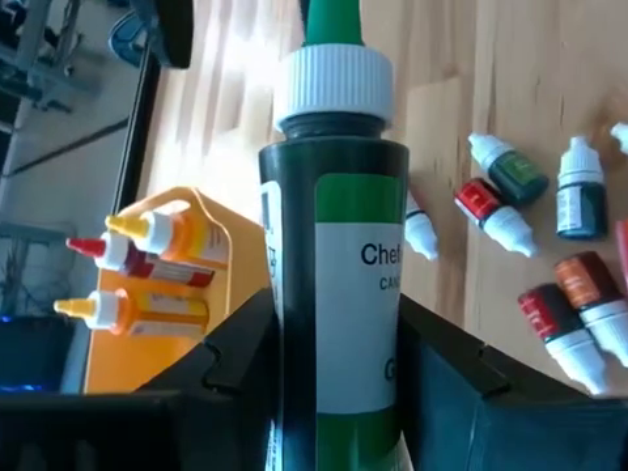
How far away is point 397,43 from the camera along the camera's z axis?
30.0 cm

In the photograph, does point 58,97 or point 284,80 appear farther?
point 58,97

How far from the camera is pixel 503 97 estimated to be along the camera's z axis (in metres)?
0.242

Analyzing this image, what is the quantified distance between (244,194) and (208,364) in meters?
0.321

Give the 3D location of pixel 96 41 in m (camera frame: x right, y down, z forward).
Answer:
(-1.790, -1.596, 3.397)

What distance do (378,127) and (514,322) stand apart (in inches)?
6.48

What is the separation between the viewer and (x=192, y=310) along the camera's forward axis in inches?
13.91

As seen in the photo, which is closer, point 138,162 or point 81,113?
point 138,162

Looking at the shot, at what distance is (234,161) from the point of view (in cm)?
39.7

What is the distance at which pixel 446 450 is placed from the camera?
0.071m

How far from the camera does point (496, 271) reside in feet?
0.735

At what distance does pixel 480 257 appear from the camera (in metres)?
0.231

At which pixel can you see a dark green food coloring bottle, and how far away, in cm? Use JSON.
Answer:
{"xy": [334, 236], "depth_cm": 8.0}

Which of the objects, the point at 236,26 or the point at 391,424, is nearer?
the point at 391,424

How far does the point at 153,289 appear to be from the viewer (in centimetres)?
35.8

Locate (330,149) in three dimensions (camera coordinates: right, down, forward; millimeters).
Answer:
(3, -16, 80)

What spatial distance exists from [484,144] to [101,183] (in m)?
2.879

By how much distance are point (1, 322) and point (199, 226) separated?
8.875 ft
